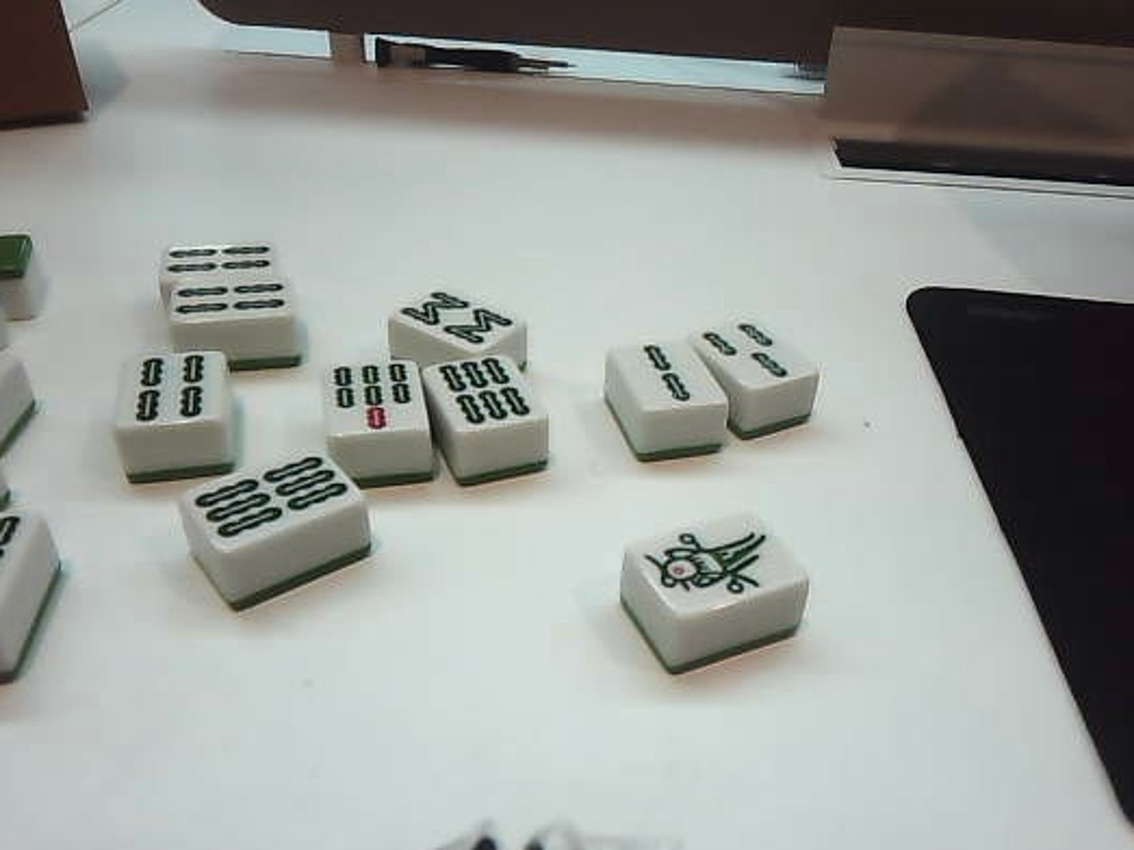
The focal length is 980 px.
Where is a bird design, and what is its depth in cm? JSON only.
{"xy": [684, 571], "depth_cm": 26.7}
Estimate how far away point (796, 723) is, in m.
0.257
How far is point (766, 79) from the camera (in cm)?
71.5
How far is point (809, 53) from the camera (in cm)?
65.8
